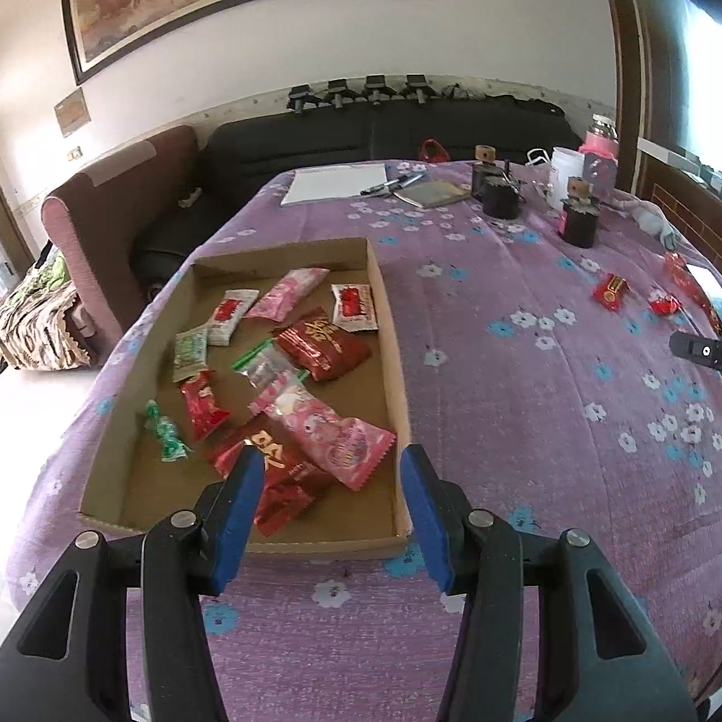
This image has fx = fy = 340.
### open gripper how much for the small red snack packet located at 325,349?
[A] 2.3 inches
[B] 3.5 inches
A

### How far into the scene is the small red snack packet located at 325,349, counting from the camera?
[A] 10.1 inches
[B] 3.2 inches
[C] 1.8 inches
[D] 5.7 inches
A

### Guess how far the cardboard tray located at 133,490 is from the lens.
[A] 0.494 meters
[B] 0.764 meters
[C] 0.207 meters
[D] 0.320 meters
C

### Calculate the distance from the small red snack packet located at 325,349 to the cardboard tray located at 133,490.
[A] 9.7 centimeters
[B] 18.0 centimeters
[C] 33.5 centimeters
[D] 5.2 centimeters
B

